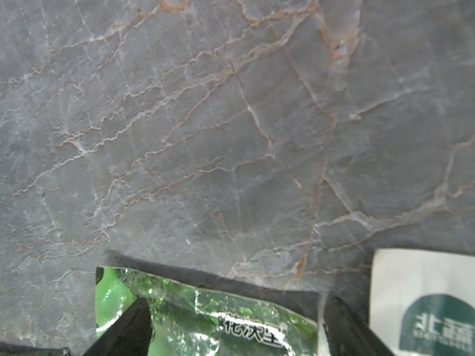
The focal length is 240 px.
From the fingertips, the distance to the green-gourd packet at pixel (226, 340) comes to 3.0 cm.
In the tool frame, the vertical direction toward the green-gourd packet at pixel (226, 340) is down.
